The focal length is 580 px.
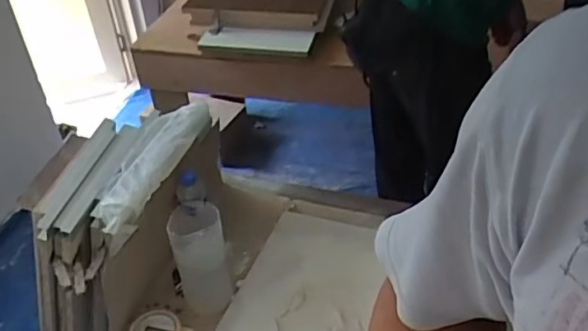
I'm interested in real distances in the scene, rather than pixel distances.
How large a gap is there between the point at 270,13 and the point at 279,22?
5.5 cm

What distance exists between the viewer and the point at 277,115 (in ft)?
9.086

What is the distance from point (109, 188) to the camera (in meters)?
1.177

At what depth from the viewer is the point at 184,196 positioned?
1.175 m

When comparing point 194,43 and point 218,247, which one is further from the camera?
point 194,43

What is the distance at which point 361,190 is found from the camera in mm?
2328

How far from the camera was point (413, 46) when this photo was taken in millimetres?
1212

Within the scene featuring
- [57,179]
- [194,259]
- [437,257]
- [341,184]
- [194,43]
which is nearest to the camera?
[437,257]

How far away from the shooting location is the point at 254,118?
2.599 meters

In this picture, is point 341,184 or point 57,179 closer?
point 57,179

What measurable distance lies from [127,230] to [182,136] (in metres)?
0.243

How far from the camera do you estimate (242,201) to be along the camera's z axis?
1.466 m

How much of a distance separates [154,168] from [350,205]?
522mm

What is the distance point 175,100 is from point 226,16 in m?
0.480

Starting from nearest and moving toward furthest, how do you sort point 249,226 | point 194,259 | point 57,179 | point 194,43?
point 194,259
point 57,179
point 249,226
point 194,43

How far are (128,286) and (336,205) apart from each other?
0.539 m

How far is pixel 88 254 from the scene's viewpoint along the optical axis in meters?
1.218

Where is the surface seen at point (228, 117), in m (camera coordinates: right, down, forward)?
(-0.271, -0.200, 2.418)

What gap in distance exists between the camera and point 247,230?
1444 millimetres

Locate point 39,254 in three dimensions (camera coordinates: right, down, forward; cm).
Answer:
(-50.1, 17.5, 115.0)

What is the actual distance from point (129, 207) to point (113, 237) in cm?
11.0

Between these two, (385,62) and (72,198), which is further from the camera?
(385,62)

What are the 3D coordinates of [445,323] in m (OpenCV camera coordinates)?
(0.103, 0.107, 0.397)
